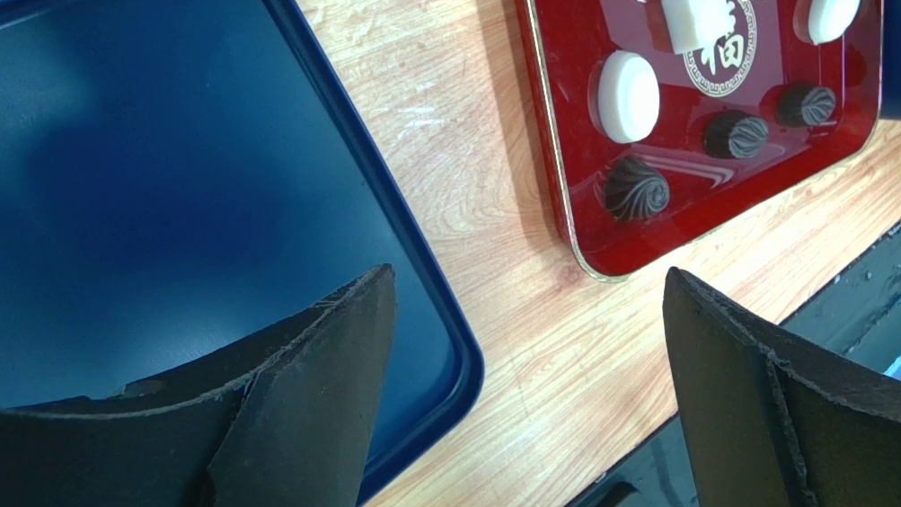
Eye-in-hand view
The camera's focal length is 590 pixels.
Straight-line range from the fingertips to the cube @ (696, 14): 16.6 cm.
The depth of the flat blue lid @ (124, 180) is 16.3 cm.
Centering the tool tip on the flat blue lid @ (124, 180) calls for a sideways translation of 11.5 cm to the left.
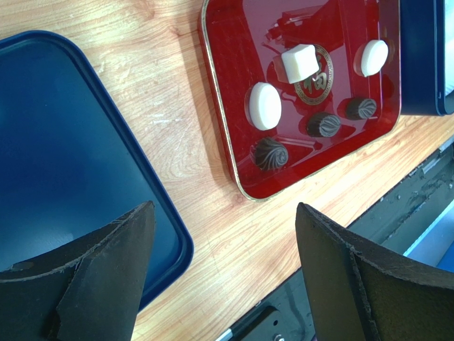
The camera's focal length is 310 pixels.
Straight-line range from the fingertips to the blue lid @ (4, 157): 12.9 cm.
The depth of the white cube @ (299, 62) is 25.9 cm.
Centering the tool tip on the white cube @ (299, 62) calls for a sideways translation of 6.1 cm to the right.
